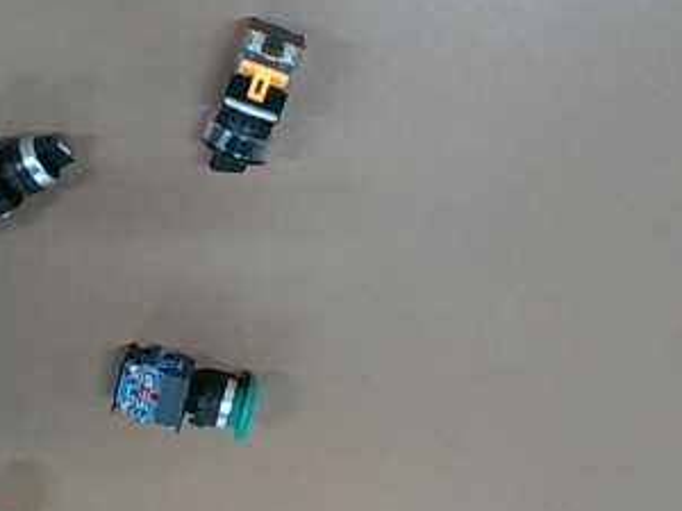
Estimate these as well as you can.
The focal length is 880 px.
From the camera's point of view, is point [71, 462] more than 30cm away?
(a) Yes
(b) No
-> a
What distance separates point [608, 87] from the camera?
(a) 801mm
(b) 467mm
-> b
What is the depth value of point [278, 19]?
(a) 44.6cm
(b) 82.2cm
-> a
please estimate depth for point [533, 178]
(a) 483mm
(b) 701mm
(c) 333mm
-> a
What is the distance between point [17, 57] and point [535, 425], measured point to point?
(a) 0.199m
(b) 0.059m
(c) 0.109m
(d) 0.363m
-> d
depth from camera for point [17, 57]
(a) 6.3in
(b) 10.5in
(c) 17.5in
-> c
